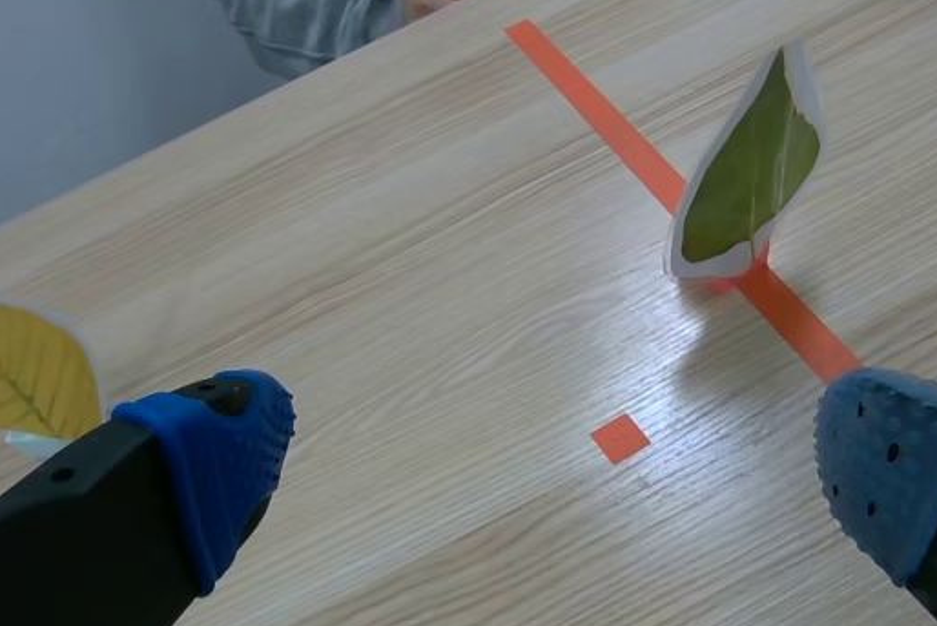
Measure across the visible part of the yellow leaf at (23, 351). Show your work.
Physical size: about 6.1 cm
Opposite edges: (23, 307), (23, 433)
Size in the image = 433 - 307 = 126 px
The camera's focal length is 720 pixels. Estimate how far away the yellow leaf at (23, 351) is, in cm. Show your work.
Depth = focal length * physical size / size in the image = 720 * 6.1 / 126 = 34.9 cm
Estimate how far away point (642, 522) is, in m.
0.307
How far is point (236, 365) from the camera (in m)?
0.406
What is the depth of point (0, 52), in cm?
80.3
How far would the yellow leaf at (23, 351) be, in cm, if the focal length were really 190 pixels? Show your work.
Depth = focal length * physical size / size in the image = 190 * 6.1 / 126 = 9.2 cm
